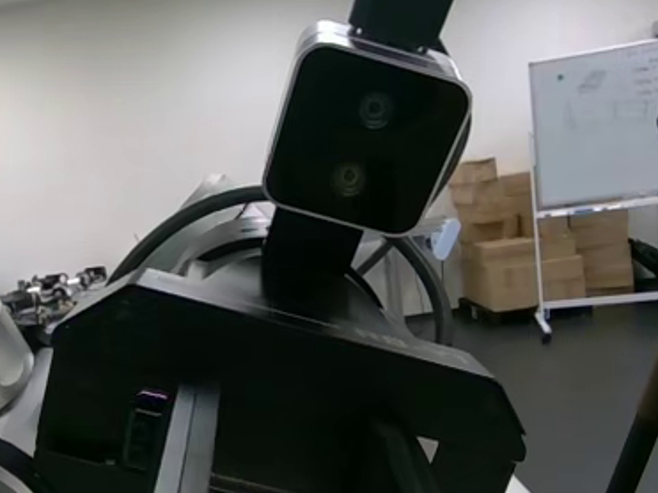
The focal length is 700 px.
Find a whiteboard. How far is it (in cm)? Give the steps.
Location: (602, 125)
Edges: (598, 52), (606, 198)
Size in pixels = sqrt((606 - 598)^2 + (198 - 52)^2) = 146 px
Real size: about 82.7 cm
Distance from the camera = focal length * real size / size in pixels = 700 * 82.7 / 146 = 396.5 cm
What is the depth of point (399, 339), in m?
0.179
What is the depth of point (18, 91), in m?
4.725
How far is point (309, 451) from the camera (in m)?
0.173
